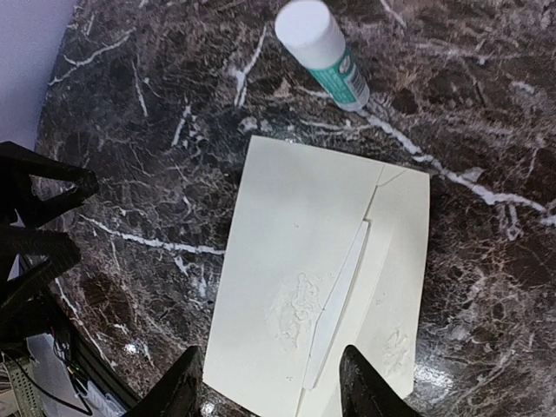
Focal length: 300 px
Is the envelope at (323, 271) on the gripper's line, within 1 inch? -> no
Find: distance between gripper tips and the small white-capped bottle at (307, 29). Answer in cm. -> I'd put it at 12.1 centimetres.
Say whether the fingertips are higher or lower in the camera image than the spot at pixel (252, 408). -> In the camera image, the fingertips appear higher than the spot at pixel (252, 408).
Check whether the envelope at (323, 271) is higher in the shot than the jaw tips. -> Yes.
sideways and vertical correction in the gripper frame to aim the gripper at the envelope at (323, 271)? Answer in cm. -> Go 3.4 centimetres right and 2.9 centimetres down.
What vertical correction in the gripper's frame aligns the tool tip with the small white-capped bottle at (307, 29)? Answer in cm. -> It's 10.6 centimetres up.
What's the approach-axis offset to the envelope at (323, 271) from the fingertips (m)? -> 0.089 metres.
